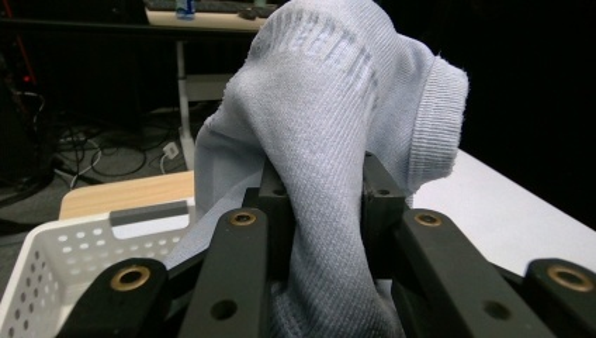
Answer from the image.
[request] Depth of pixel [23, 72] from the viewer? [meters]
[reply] 1.349 m
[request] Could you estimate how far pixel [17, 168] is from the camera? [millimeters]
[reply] 1311 mm
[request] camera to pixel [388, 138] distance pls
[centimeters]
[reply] 11.1 cm
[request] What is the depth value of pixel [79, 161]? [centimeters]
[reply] 154.9 cm
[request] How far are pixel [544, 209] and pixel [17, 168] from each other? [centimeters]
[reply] 184.0 cm
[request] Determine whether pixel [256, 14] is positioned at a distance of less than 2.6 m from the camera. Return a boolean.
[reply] True
